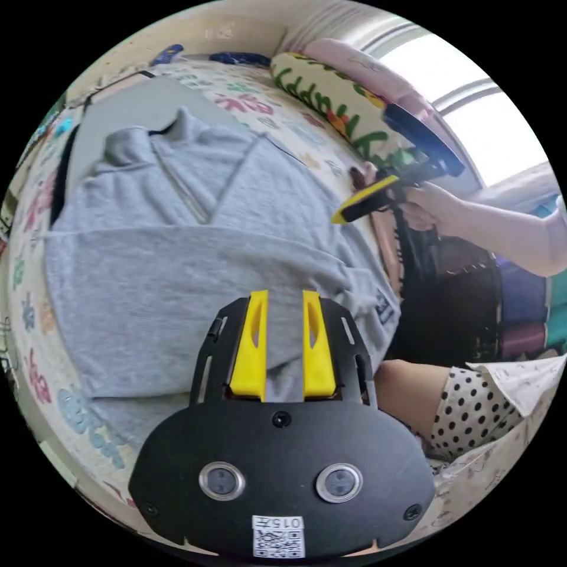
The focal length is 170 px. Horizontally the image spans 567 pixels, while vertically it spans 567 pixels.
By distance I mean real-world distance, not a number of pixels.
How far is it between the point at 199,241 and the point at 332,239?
0.319 metres

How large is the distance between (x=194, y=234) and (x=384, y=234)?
2.129 ft

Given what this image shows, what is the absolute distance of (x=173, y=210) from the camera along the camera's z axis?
261mm

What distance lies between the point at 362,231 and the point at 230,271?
0.481 m

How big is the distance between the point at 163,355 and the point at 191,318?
8.3 cm

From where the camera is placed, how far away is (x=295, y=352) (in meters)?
0.314

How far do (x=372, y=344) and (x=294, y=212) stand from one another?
42.1 cm

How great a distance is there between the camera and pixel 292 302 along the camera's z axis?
13.20 inches

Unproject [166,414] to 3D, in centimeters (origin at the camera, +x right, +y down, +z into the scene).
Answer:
(-21.4, 22.6, 20.0)

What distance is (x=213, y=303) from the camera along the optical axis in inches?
10.48

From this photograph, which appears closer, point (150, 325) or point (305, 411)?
point (305, 411)

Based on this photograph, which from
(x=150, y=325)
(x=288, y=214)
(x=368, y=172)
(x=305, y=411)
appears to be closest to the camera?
(x=305, y=411)

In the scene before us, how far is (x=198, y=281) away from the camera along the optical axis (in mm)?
260

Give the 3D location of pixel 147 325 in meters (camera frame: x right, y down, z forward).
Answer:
(-0.230, 0.060, 0.216)

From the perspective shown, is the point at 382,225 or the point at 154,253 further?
the point at 382,225

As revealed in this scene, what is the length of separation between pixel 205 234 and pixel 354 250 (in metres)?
0.402

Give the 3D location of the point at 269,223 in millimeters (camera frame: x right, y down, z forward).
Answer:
(-33, -141, 339)

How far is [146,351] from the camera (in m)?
0.208

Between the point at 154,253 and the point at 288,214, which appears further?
the point at 288,214

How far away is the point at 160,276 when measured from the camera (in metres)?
0.238

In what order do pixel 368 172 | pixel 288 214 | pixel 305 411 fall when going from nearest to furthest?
pixel 305 411 → pixel 288 214 → pixel 368 172

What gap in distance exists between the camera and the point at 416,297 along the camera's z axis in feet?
1.899

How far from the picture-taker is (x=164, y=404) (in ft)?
0.662
